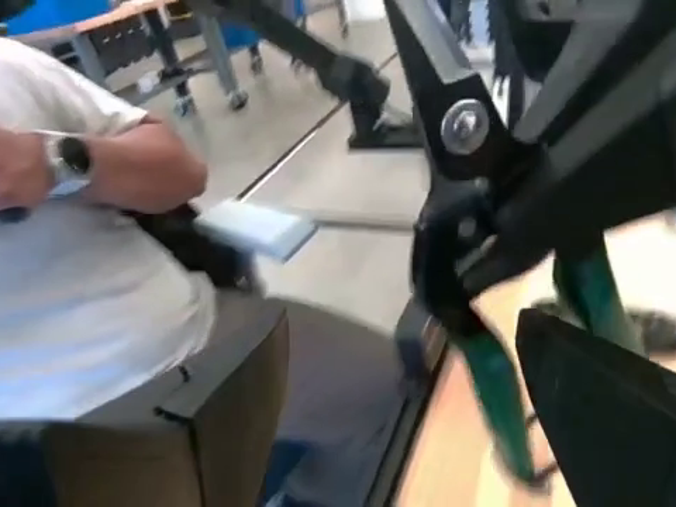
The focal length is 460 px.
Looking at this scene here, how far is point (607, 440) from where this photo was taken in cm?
7.1

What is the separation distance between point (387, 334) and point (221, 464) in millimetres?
681

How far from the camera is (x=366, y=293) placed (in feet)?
5.794

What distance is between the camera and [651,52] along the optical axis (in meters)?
0.095

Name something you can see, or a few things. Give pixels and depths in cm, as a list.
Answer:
- white shirt (44, 311): 55.9 cm
- pivot screw (465, 124): 8.4 cm
- green handles (495, 387): 11.1 cm

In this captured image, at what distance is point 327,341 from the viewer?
715mm

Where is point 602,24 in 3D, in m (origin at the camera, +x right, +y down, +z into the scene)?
(0.062, -0.054, 0.102)

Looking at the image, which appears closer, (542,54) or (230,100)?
(542,54)

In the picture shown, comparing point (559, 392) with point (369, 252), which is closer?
point (559, 392)

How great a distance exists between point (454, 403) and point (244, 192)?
8.380 feet

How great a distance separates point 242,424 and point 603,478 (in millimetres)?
61

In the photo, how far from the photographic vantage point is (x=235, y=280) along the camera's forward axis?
91.3 cm

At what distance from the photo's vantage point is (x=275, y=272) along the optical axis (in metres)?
2.023

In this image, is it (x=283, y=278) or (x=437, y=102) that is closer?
(x=437, y=102)

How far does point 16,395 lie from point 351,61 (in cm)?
64.3

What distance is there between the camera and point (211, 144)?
3576 millimetres

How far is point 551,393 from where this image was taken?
0.290 feet

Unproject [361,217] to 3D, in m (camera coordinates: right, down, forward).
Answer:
(0.117, -0.176, 2.240)
